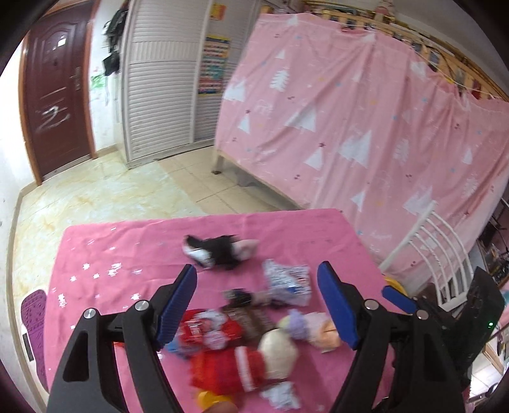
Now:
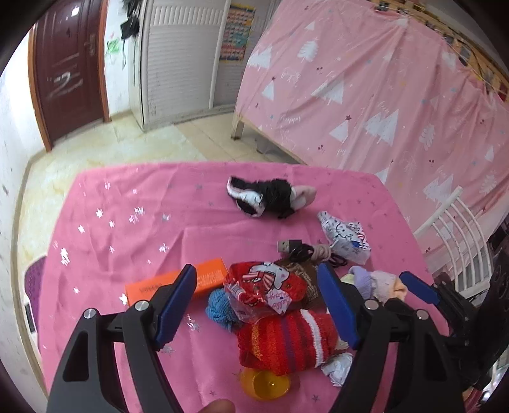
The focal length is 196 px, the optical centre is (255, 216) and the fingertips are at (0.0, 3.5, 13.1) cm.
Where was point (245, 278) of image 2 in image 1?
[187, 323]
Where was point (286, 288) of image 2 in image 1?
[224, 330]
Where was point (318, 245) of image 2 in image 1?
[259, 292]
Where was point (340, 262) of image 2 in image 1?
[282, 304]
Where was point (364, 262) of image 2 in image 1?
[304, 304]
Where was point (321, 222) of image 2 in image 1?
[265, 270]
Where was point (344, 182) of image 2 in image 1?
[298, 224]
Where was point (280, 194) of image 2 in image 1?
[223, 250]
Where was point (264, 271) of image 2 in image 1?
[204, 317]
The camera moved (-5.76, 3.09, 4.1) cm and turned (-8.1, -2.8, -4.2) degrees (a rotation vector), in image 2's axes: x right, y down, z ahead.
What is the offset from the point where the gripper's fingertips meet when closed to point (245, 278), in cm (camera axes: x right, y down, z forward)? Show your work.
In image 1: (187, 323)
Lens distortion: too large to triangulate
Estimated depth ≈ 14.2 cm
Right of the camera ≈ -0.8 cm
Down from the camera ≈ 4.7 cm
Offset = (right, down, depth) - fingertips = (-0.8, 4.7, 14.2) - (0.0, 3.5, 13.1) = (-0.8, 1.2, 1.1) cm
Between the fingers? maybe
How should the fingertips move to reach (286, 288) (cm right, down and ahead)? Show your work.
In image 1: (224, 330)
Lens distortion: too large to triangulate
Estimated depth ≈ 15.4 cm
Right of the camera ≈ 2.6 cm
Down from the camera ≈ 6.0 cm
Offset = (right, down, depth) - fingertips = (2.6, 6.0, 15.4) - (0.0, 3.5, 13.1) = (2.6, 2.5, 2.3) cm
Between the fingers? no
